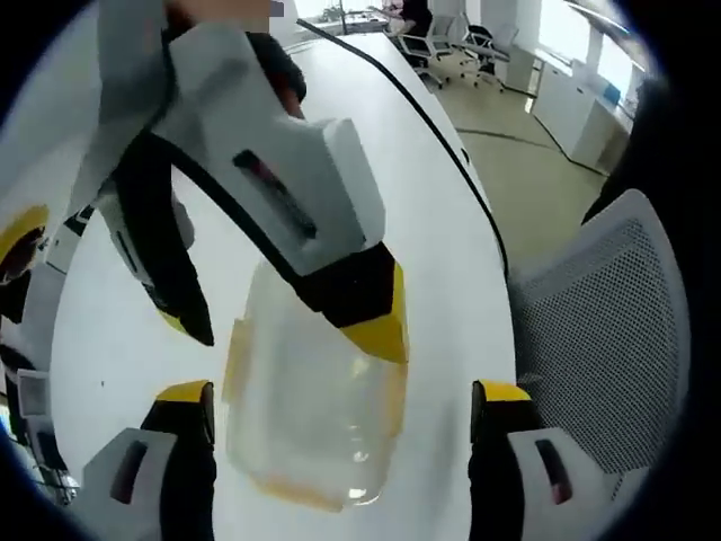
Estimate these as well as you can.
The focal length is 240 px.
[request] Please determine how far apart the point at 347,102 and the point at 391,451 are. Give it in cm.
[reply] 56.5 cm
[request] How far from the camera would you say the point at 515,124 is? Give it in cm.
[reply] 157.4 cm
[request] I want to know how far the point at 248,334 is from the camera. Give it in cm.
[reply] 22.4 cm
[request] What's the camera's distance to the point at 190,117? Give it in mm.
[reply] 37 mm
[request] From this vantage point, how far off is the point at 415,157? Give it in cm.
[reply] 30.6 cm
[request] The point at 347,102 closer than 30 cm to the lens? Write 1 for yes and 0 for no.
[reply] 0
